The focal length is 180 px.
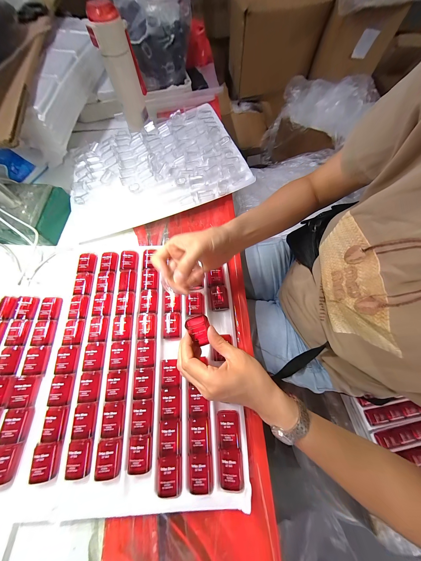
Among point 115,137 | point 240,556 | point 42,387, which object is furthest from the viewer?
point 115,137

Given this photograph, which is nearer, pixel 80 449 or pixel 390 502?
pixel 390 502

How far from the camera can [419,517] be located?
0.17 m

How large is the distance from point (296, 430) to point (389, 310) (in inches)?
6.38

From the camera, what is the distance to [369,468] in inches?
7.46

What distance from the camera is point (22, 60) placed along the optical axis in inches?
16.14

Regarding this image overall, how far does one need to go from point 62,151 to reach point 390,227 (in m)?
0.67

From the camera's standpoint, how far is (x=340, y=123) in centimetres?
75.8

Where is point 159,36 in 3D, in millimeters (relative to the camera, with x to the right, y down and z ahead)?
(-130, -629, 475)

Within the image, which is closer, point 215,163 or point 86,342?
point 86,342

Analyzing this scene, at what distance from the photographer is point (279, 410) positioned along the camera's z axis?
8.21 inches

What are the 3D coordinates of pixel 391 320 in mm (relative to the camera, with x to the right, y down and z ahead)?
(186, 41, 189)

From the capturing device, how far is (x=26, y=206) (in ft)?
1.22

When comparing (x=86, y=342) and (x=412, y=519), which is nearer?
(x=412, y=519)

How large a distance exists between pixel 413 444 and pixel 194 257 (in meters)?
0.71

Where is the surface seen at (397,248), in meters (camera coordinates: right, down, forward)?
(0.190, -0.032, 0.187)

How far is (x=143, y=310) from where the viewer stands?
32.1 cm

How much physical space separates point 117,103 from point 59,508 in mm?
854

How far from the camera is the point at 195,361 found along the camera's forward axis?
0.701 ft

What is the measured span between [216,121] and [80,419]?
664 mm

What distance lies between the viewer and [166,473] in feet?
0.79

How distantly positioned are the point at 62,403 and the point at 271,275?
17.38 inches

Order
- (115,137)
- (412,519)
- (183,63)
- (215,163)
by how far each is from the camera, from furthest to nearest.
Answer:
(183,63) > (115,137) > (215,163) > (412,519)
